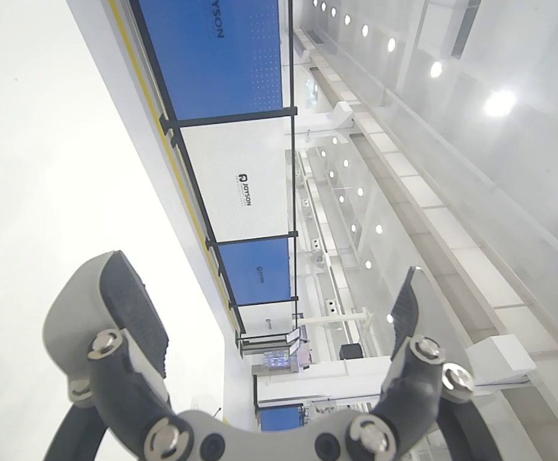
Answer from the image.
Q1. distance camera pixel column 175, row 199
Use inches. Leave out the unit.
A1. 80

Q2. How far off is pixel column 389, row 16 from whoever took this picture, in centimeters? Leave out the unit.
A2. 475

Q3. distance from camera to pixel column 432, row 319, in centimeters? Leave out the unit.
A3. 9

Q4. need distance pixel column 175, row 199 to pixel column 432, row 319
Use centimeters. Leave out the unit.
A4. 213

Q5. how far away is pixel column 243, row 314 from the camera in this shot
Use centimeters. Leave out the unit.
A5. 326

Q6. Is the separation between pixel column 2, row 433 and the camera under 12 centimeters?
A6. Nope.

